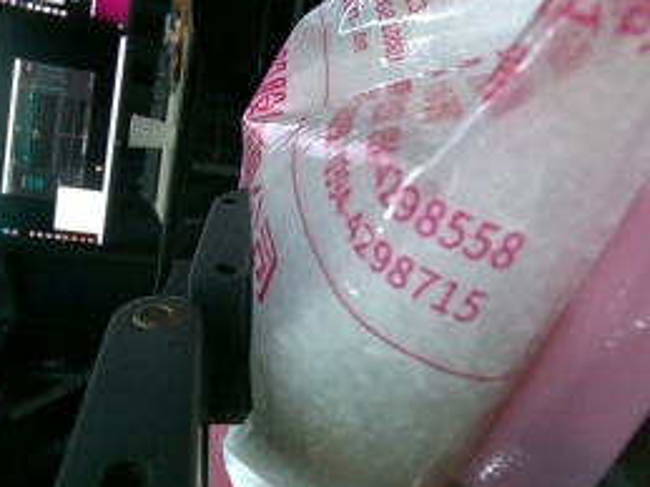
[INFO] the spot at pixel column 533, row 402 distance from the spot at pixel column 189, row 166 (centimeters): 110.1
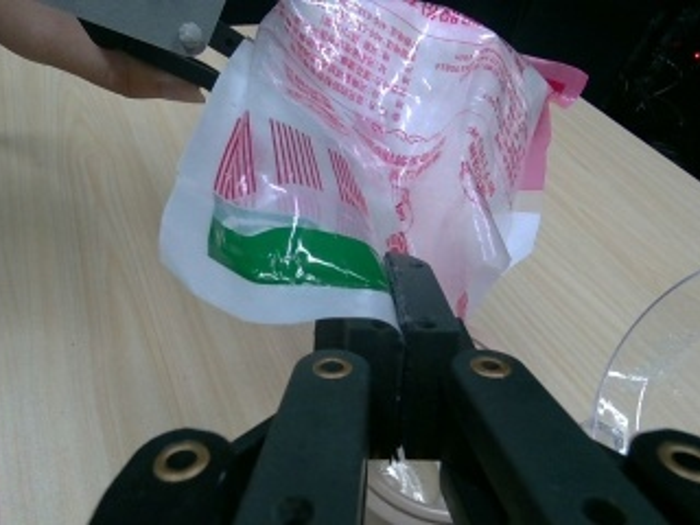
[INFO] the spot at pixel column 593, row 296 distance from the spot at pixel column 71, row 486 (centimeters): 33.4
